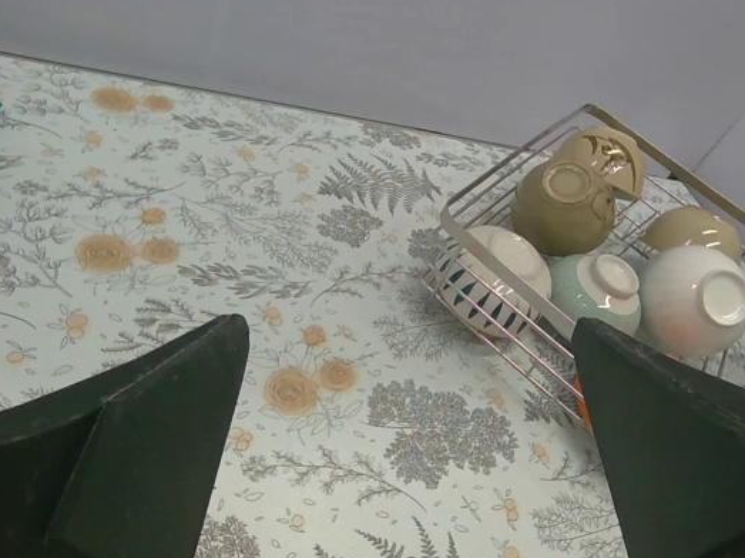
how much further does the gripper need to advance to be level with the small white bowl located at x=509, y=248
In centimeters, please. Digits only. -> 24.8
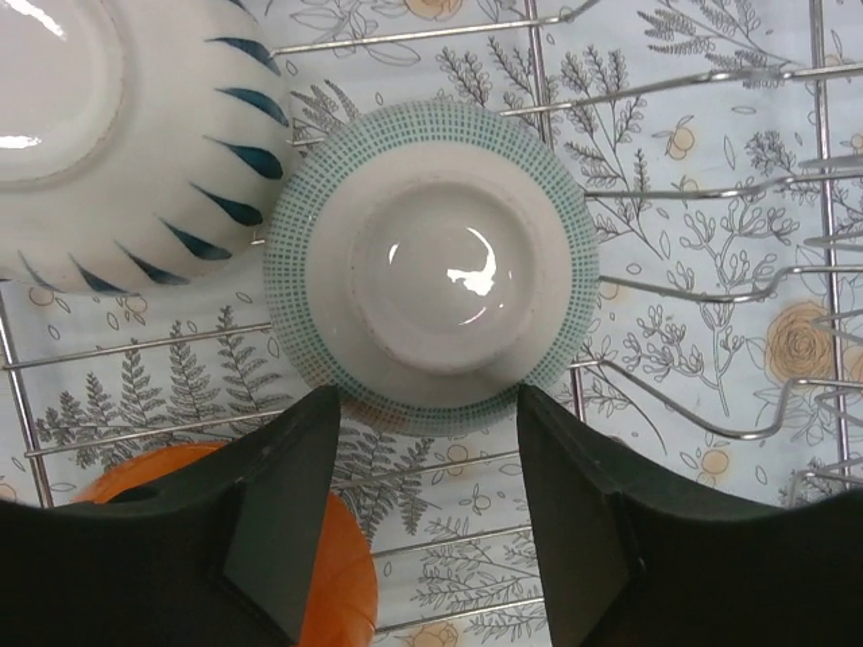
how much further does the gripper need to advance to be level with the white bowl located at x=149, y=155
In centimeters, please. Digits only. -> 3.2
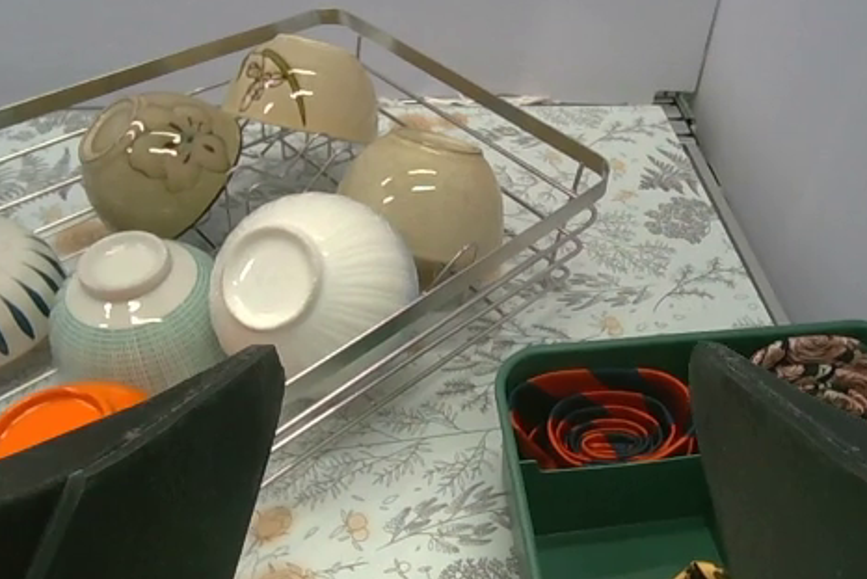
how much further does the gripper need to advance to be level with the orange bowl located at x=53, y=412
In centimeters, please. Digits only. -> 8.4
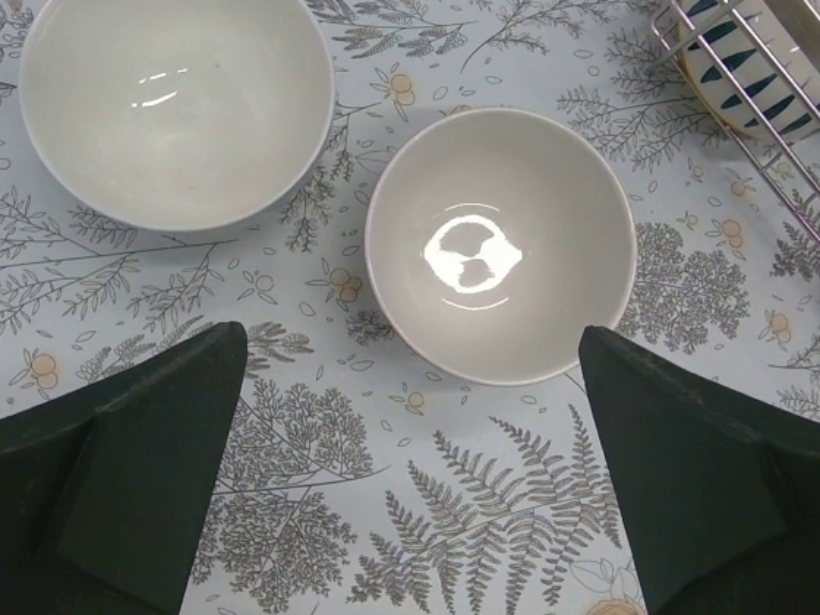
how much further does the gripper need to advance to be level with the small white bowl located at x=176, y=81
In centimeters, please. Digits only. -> 15.7
